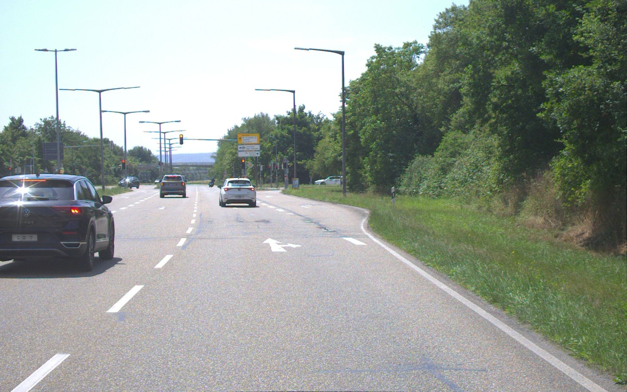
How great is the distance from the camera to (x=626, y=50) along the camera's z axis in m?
20.4

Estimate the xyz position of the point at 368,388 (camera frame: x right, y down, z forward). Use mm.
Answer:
(409, 1386, 7950)

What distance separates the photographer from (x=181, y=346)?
989 cm

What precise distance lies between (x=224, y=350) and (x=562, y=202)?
22.6 m

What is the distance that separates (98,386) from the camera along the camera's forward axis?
26.6ft

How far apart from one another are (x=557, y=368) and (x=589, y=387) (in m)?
0.73

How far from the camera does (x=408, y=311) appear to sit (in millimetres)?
12350

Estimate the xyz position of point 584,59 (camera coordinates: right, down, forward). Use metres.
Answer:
(5.50, -2.65, 22.56)

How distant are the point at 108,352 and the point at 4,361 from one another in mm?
886

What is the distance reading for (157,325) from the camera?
11.2 meters

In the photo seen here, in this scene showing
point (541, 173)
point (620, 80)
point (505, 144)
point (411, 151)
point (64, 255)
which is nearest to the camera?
point (64, 255)

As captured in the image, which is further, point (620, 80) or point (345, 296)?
point (620, 80)

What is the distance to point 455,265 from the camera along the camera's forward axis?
57.0 ft

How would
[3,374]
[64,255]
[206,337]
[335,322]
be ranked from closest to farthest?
[3,374], [206,337], [335,322], [64,255]

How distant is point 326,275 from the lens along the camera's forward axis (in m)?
16.7

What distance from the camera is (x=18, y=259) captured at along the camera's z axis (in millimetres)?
16465

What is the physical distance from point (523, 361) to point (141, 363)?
308 centimetres

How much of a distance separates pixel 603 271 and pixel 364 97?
208 feet

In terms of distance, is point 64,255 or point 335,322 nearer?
point 335,322

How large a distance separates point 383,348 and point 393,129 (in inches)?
2620

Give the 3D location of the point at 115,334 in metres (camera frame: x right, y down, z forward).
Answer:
(-1.88, 1.35, 10.72)

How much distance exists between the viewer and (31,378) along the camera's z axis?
831cm

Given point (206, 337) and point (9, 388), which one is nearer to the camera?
point (9, 388)
